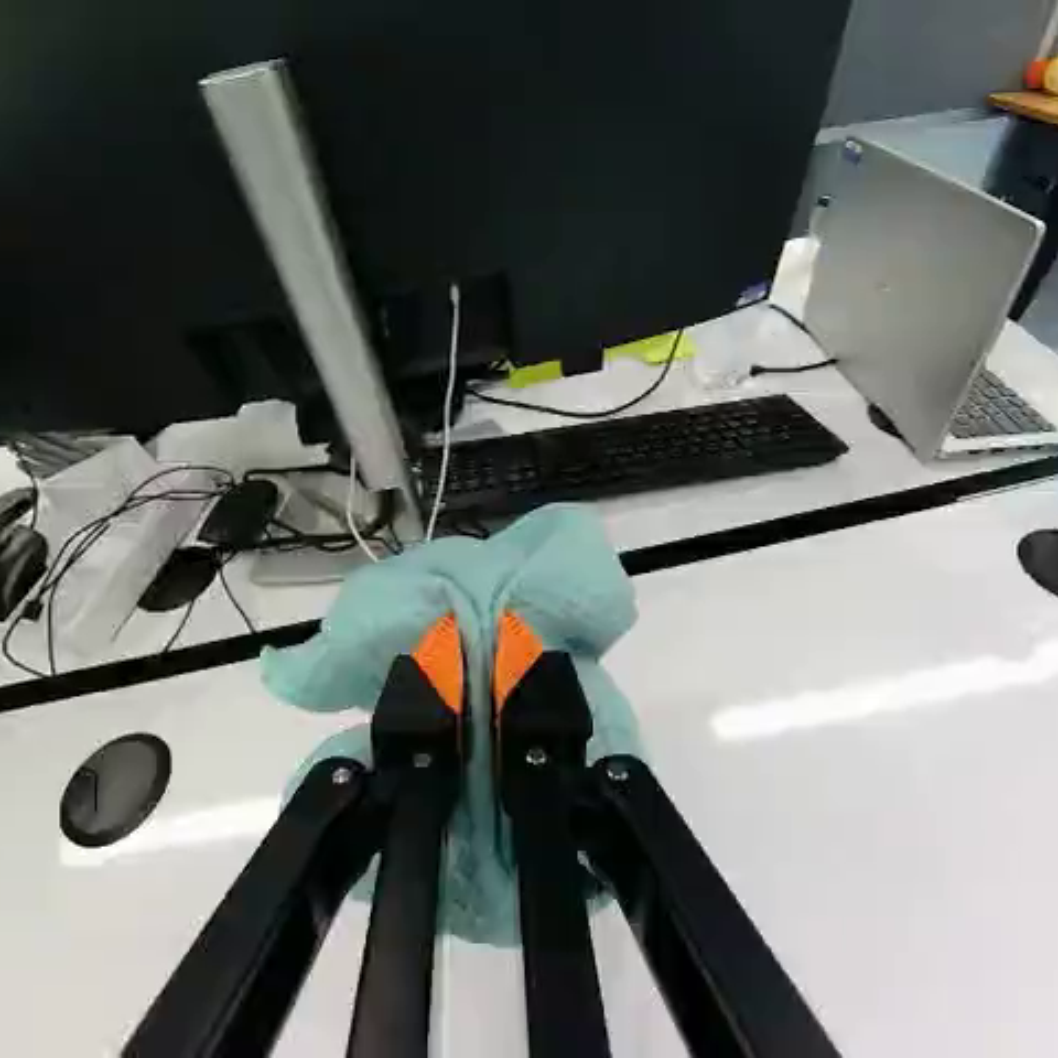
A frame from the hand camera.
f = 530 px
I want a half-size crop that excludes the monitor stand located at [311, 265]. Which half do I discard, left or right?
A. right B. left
B. left
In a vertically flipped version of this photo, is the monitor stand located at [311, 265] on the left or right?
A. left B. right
A. left
